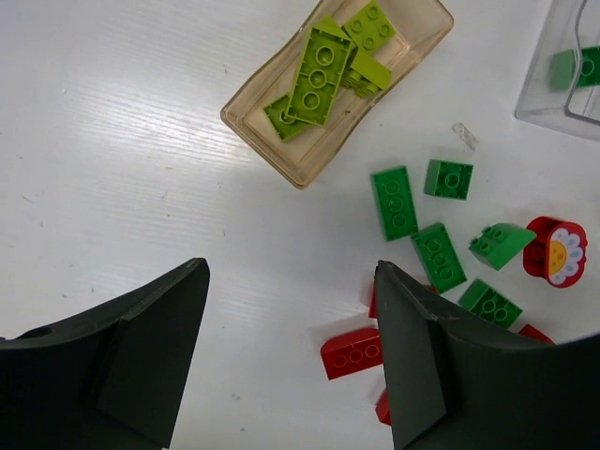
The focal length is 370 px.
What is the depth value of the spot at pixel (x=205, y=313)?
a. 35.0 cm b. 8.3 cm c. 17.0 cm d. 4.0 cm
a. 35.0 cm
the depth at the spot at pixel (x=318, y=347)?
a. 36.8 cm b. 52.1 cm
a. 36.8 cm
Please report the distance between the lens and the spot at pixel (x=134, y=427).
a. 13.7 cm b. 9.0 cm
b. 9.0 cm
How far is the spot at pixel (x=498, y=306) from me, looking through this camera?
a. 67.1 cm b. 35.2 cm
b. 35.2 cm
